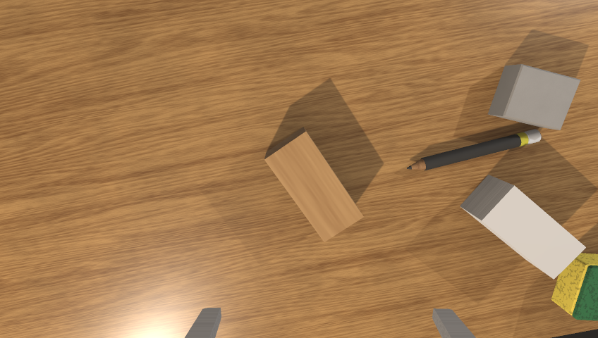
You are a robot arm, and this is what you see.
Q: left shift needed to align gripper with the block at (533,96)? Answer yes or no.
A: No.
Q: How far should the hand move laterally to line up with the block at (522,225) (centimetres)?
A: 20.9 centimetres right.
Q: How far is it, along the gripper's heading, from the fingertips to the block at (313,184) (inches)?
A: Still 7.3 inches.
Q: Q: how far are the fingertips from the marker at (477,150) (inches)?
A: It's 11.0 inches.
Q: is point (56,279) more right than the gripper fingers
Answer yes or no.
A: No.
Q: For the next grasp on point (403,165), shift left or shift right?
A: Should be right.
